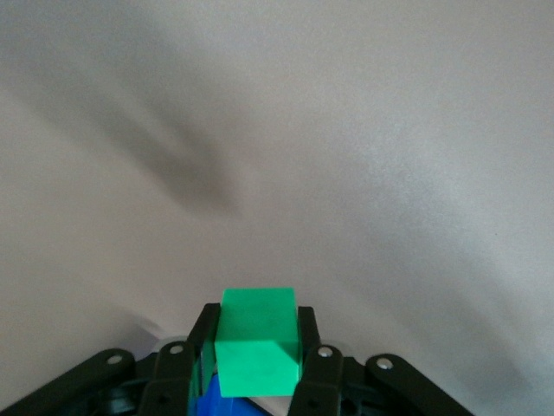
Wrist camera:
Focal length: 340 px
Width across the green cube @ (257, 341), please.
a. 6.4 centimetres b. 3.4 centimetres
b
